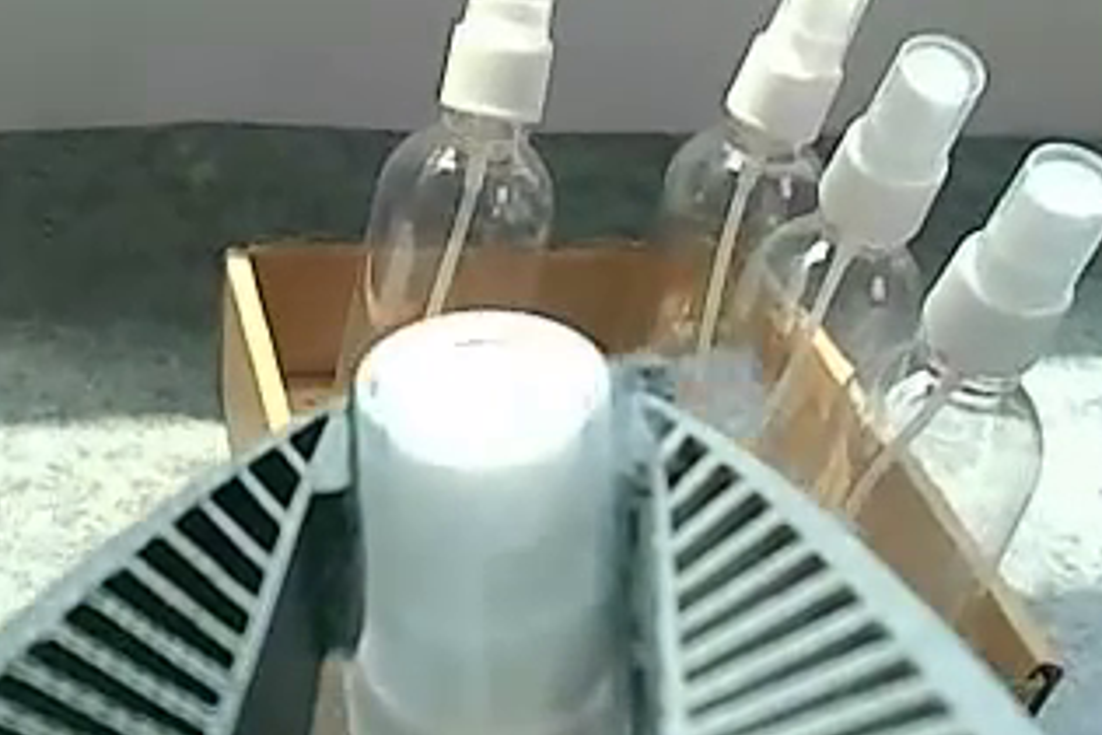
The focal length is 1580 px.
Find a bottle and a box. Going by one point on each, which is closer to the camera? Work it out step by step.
Bottle: at (463, 197), depth ≈ 35.0 cm
Box: at (281, 292), depth ≈ 41.2 cm
Comparison: 35.0 < 41.2
Closer to the camera: bottle
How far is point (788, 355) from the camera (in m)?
0.356
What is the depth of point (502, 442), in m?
0.121
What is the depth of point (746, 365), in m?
0.367
